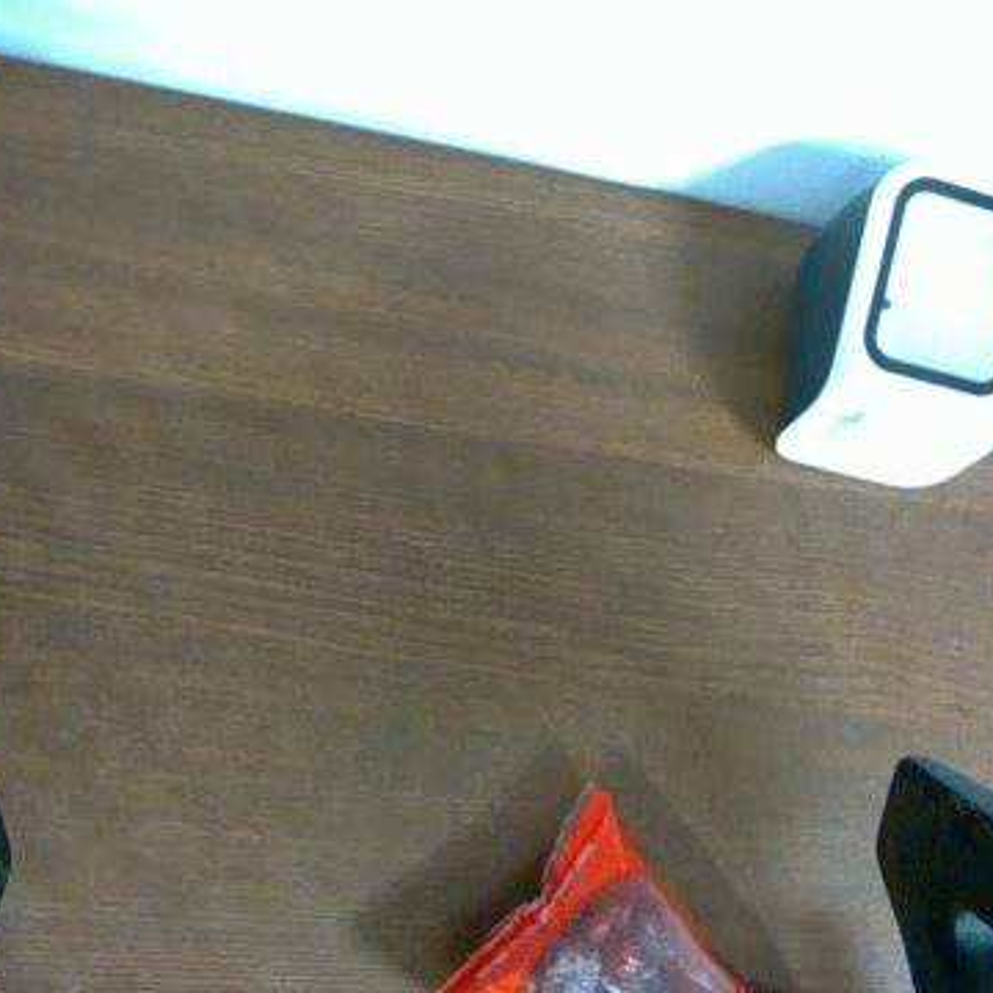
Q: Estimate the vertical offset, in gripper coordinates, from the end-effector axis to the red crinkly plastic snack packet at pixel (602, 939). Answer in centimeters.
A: 21.8 centimeters down
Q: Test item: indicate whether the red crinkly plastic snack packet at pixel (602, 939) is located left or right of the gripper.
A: right
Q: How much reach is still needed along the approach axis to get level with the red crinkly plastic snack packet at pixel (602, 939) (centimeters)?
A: ~15.3 centimeters
